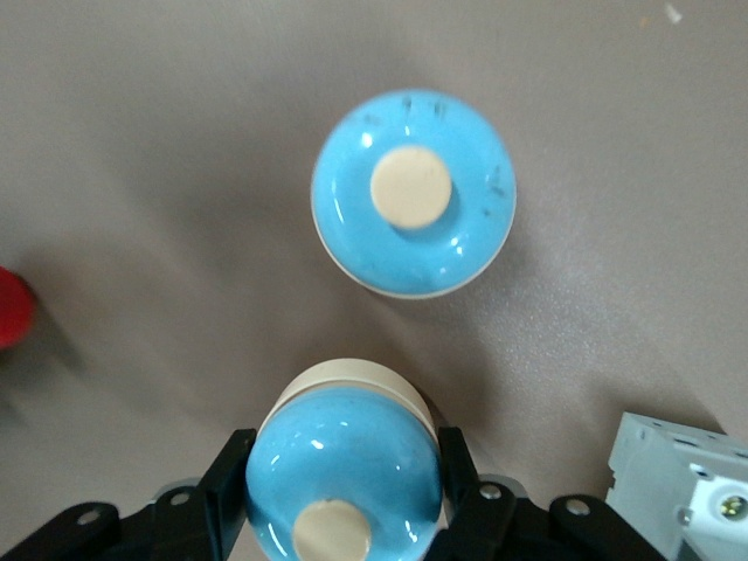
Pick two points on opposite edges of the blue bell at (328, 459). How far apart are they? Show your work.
Real size ≈ 5.4 cm
Edge pixels: (248, 459), (440, 459)
Apparent size = 440 - 248 = 192 px
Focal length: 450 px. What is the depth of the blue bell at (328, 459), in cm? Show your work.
Distance from the camera = focal length × real size / apparent size = 450 × 5.4 / 192 = 12.7 cm
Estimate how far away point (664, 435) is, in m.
0.133
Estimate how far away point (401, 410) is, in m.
0.131
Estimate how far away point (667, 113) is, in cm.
14.0
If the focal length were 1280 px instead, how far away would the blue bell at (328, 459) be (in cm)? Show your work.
Distance from the camera = focal length × real size / apparent size = 1280 × 5.4 / 192 = 36.0 cm
